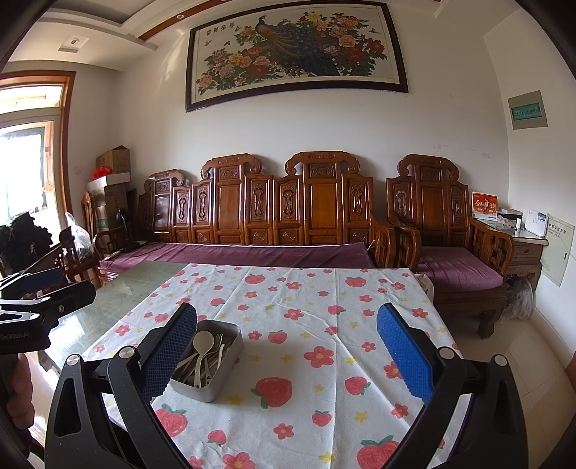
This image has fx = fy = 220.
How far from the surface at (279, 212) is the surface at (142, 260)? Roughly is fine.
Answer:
1.1 m
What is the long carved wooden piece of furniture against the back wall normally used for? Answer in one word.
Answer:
Sitting
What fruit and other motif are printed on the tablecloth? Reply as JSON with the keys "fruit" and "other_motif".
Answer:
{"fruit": "strawberry", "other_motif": "flowers"}
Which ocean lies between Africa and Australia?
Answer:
The Indian Ocean lies between Africa and Australia.
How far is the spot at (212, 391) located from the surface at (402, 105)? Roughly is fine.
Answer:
1.9 m
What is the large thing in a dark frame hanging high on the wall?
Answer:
A picture of a peacock and flowers
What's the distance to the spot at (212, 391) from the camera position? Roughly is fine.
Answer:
0.3 m
